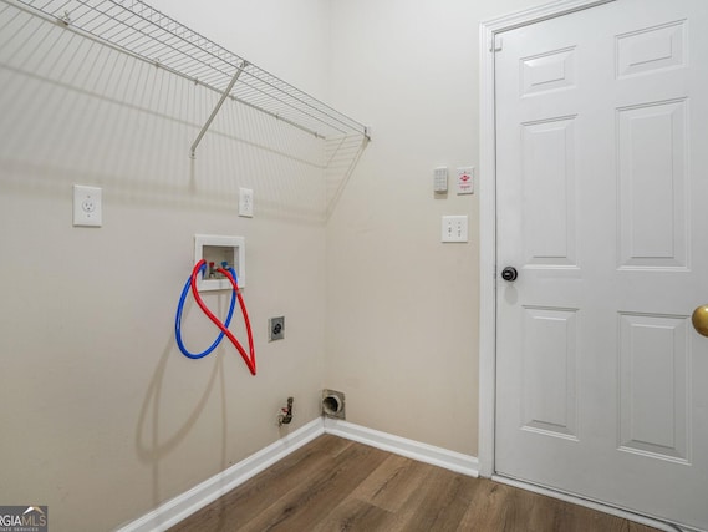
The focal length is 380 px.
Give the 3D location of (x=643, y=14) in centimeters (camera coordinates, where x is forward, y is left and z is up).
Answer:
(137, -106, 92)

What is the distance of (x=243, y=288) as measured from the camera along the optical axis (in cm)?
170

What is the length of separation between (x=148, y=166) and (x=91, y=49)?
1.20 ft

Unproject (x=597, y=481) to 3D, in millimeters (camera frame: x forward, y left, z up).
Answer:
(1464, -950, -838)

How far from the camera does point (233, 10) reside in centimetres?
161

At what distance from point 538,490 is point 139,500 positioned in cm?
152

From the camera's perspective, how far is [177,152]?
4.74 feet

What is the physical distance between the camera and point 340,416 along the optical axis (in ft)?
6.92

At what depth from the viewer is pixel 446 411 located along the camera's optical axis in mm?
1787

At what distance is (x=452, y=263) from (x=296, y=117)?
1051 mm

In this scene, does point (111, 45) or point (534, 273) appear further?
point (534, 273)

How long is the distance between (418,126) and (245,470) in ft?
5.76

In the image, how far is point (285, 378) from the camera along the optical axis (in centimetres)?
192

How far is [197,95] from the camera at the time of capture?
1.50 meters

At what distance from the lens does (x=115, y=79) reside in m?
1.26

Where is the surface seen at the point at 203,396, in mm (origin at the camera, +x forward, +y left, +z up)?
(1542, 594, -517)

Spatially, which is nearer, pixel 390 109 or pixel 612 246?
pixel 612 246

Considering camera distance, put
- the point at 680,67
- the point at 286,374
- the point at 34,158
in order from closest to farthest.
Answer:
the point at 34,158 → the point at 680,67 → the point at 286,374

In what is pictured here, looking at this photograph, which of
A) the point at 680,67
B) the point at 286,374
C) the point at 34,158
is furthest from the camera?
the point at 286,374

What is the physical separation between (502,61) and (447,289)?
1020 millimetres

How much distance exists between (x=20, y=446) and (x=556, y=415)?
180cm

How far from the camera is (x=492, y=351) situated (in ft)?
5.46

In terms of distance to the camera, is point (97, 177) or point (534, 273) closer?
point (97, 177)
